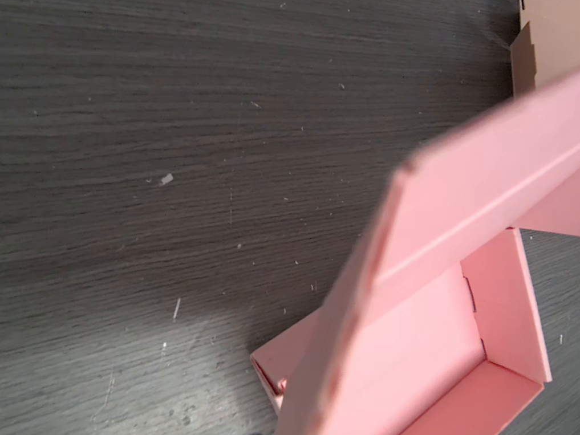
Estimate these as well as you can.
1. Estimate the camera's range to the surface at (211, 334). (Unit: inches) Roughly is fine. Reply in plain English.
From where the picture was taken, the surface at (211, 334) is about 7 inches away.
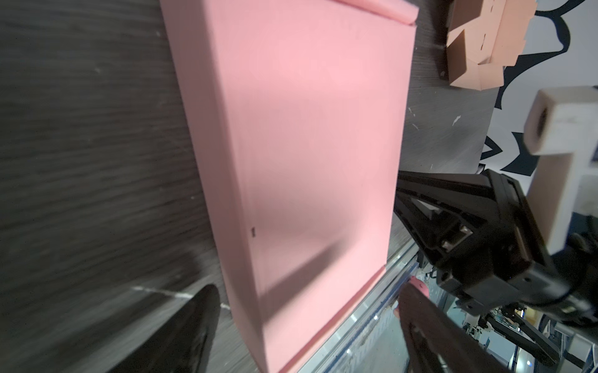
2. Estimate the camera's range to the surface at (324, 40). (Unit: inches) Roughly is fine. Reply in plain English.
From where the picture was taken, the surface at (324, 40) is about 3 inches away.
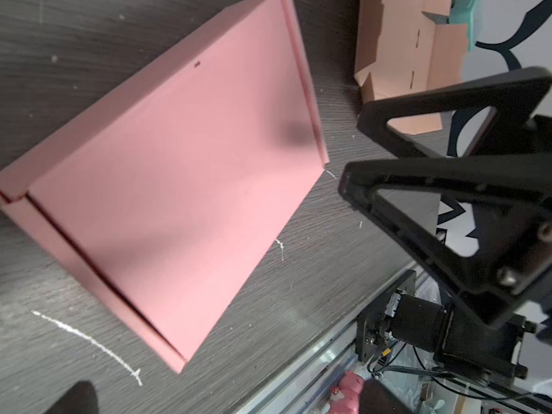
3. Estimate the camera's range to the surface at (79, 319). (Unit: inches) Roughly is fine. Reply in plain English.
From where the picture was taken, the surface at (79, 319) is about 5 inches away.
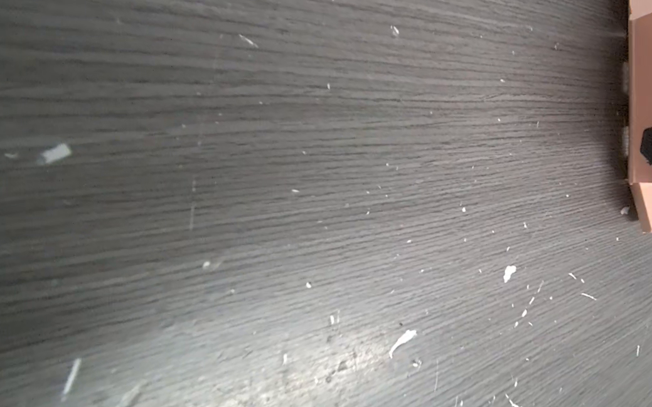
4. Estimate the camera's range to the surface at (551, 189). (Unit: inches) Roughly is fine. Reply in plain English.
From where the picture was taken, the surface at (551, 189) is about 9 inches away.
